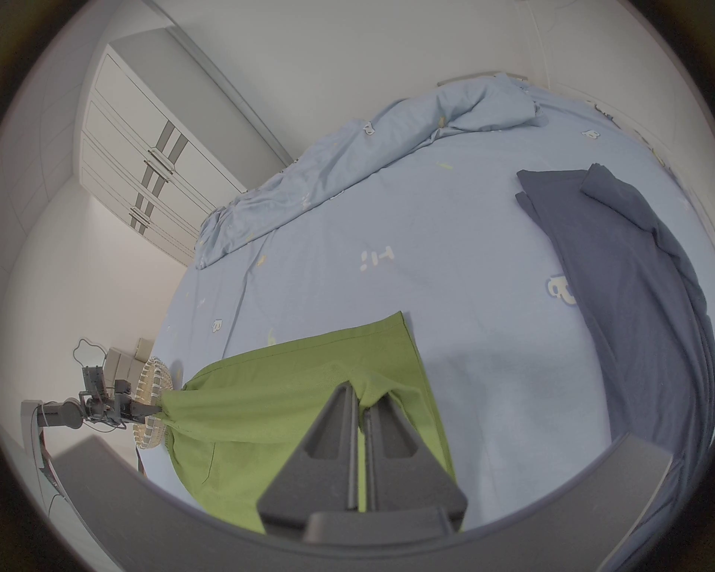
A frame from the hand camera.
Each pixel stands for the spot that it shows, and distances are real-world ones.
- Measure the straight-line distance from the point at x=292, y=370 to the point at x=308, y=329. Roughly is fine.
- About 2 inches
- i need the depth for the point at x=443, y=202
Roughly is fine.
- About 10 inches
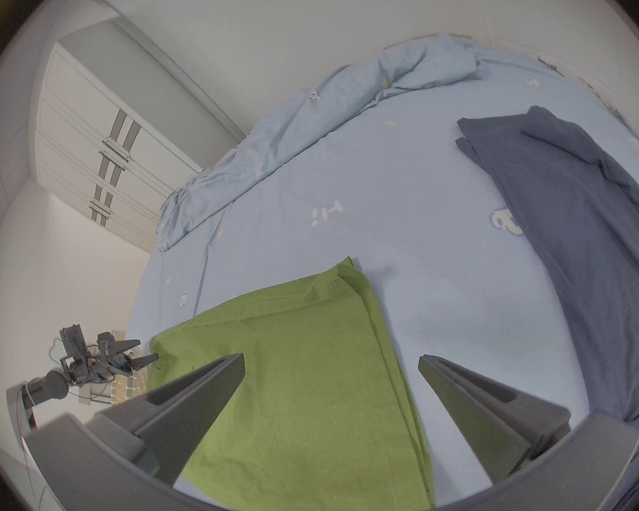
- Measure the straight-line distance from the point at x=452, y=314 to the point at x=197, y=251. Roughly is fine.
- About 22 inches
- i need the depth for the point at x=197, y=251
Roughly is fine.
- About 19 inches
